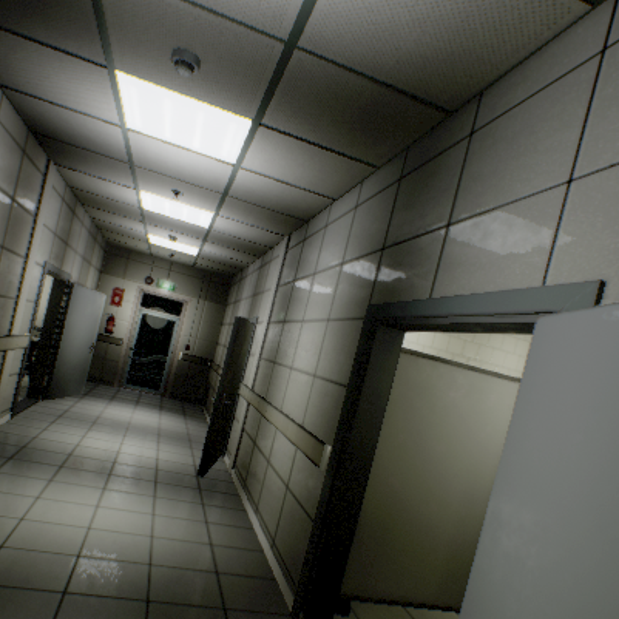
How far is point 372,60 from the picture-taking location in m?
2.72

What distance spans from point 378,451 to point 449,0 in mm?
2490

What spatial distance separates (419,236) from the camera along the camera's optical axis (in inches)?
118

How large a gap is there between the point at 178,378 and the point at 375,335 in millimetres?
9813

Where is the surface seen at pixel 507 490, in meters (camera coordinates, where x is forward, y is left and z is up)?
(1.53, -0.63, -0.58)

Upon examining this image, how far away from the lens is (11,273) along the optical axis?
5413mm

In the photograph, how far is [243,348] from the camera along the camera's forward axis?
684 centimetres

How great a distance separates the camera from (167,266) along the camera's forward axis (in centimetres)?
1220

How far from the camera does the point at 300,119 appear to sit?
3524 millimetres

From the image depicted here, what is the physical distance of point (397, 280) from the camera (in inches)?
123

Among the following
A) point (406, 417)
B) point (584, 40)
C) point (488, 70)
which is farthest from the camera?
point (406, 417)

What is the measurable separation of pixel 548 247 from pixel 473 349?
5851 millimetres

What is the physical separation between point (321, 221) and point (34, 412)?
5213 millimetres

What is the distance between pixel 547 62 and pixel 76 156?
488cm

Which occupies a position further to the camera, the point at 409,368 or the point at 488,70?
the point at 409,368

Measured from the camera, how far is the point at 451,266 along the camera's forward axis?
256 centimetres

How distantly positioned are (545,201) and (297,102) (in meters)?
1.85

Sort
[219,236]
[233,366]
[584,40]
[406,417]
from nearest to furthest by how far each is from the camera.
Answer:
[584,40]
[406,417]
[233,366]
[219,236]

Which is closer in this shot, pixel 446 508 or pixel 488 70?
pixel 488 70

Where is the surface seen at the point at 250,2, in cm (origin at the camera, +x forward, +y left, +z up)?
(252, 28, 141)

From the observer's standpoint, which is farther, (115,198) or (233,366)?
(115,198)

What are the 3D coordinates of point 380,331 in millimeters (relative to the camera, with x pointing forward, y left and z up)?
(3204, -454, -160)

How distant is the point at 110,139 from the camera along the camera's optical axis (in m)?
4.80
